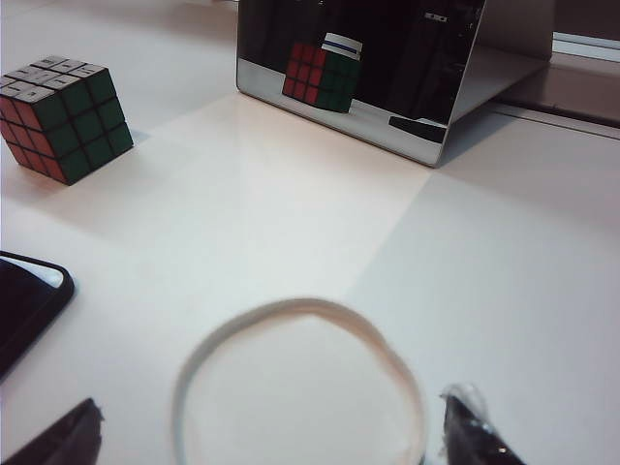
- Camera's-eye view: which sideways move, right or left, would carry the gripper clear of the colour cube at x=63, y=123?
- right
- Placing a thin print of this photo face up on a lightbox and looking down, which side would the colour cube at x=63, y=123 appear on: left or right?
- left
